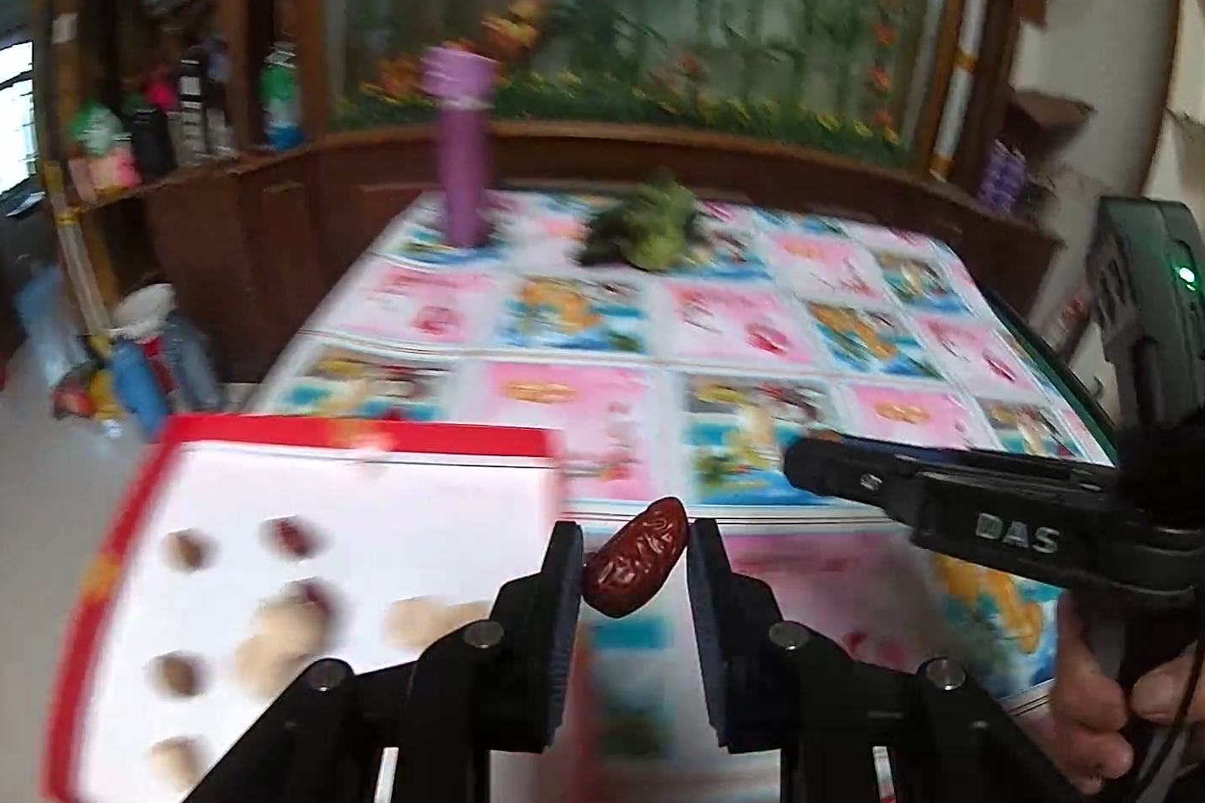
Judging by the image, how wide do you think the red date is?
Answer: 0.016 m wide.
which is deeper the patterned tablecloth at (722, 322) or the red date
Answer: Farther: the patterned tablecloth
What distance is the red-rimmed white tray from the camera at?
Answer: About 0.257 m from the camera.
